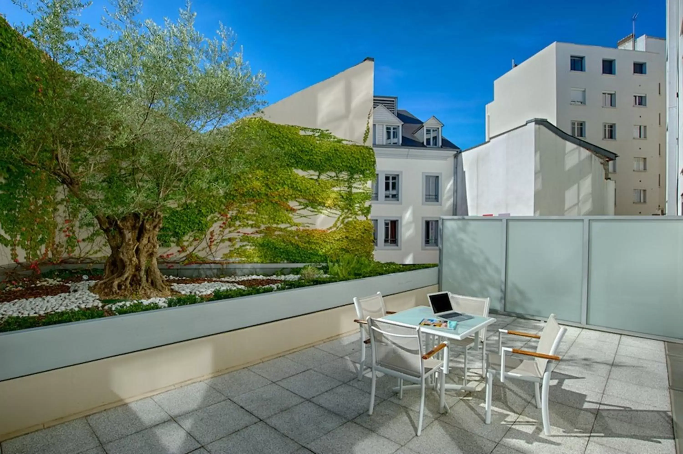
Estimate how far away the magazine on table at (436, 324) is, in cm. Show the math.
Endpoints: (421, 321), (457, 325)
Physical size ≈ 37.6 cm
Size in pixels = √((457 − 421)² + (325 − 321)²) = 36 px
Focal length ≈ 350 px
Distance = focal length × physical size ÷ size in pixels = 350 × 37.6 ÷ 36 = 365.6 cm
